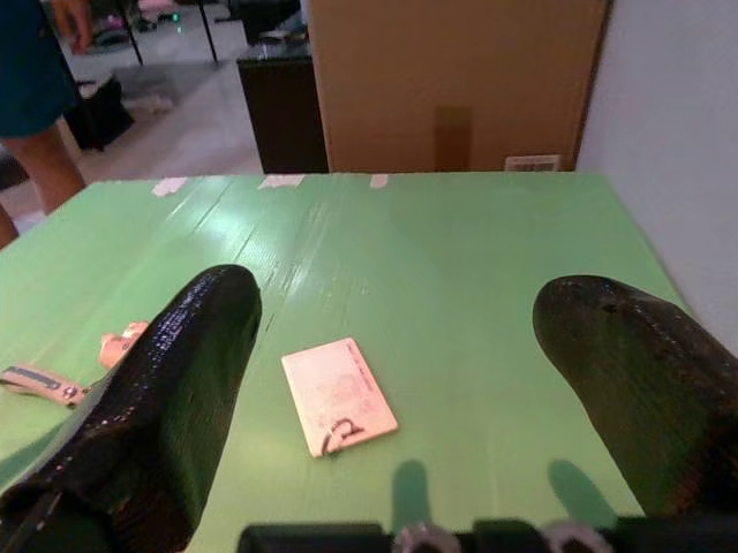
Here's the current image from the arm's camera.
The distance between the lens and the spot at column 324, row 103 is 57.8 centimetres.
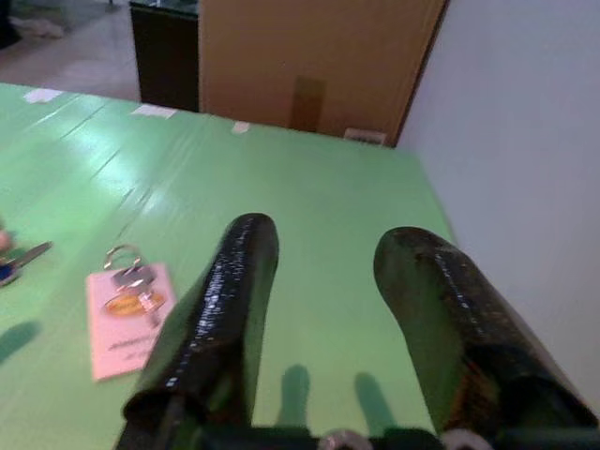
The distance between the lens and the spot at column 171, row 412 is 5.8 centimetres.
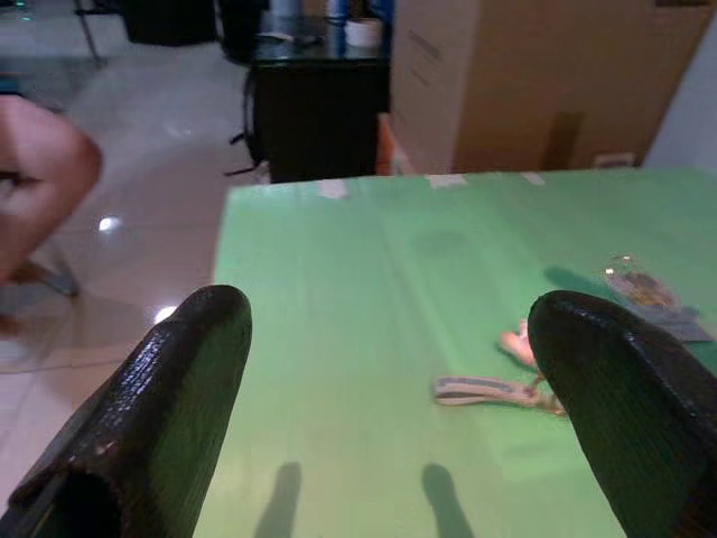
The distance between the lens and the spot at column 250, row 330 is 10.4 centimetres.
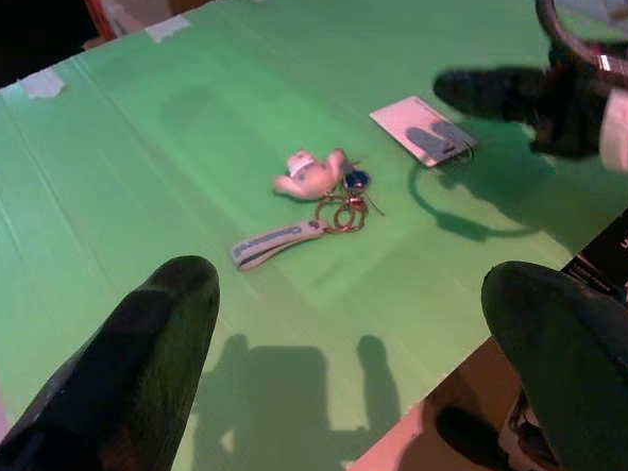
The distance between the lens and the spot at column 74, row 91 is 41.3 centimetres.
